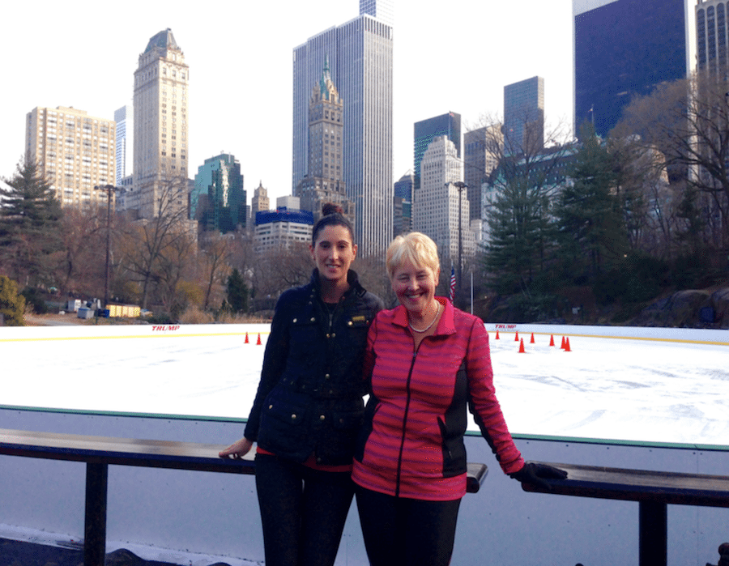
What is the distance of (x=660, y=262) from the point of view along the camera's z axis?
26.9 metres

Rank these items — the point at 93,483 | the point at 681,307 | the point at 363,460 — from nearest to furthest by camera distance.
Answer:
the point at 363,460 → the point at 93,483 → the point at 681,307

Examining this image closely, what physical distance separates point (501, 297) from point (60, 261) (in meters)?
27.7

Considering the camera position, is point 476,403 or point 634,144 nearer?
point 476,403

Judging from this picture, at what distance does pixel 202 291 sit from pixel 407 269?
4088cm

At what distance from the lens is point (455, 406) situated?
192 cm

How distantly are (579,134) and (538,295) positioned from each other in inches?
486

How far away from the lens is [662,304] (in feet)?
78.9

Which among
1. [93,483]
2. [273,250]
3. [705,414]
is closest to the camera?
[93,483]

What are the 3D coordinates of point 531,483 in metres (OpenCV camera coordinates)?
(0.56, 0.67, 2.04)

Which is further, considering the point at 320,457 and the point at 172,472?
the point at 172,472

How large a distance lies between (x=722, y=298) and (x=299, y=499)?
22.4 meters

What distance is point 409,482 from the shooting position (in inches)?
73.4

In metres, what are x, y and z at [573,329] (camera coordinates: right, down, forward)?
(6.07, 1.34, 17.70)

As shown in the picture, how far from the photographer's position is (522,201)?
33188 mm

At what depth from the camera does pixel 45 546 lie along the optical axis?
10.7 ft

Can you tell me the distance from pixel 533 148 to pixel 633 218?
8.62 metres

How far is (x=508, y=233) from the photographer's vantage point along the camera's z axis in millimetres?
33125

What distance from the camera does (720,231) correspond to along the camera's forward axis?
28.6m

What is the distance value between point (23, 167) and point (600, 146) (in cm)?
3444

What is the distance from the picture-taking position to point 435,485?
186 centimetres

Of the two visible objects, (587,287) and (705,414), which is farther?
(587,287)

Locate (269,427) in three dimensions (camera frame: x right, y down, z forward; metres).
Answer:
(-0.32, 0.48, 2.02)
